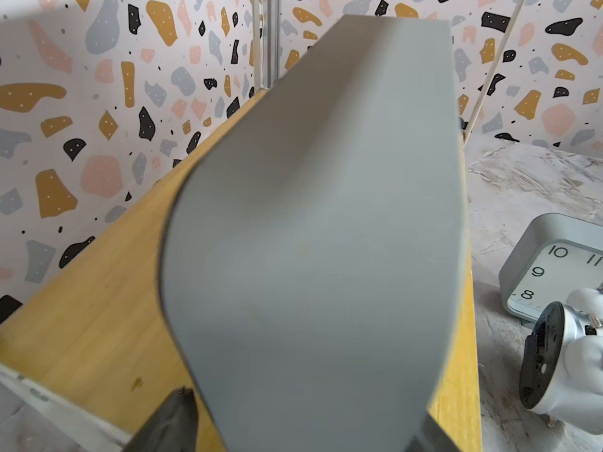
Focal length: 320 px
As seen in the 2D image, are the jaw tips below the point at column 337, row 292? Yes.
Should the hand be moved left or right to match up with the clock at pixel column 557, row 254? The answer is right.
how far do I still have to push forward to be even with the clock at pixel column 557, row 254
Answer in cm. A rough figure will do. About 19 centimeters, forward only.
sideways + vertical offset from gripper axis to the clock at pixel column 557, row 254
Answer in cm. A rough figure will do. You'd move 24 centimeters to the right and 7 centimeters down.
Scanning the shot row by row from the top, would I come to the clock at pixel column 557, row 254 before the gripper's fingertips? Yes.
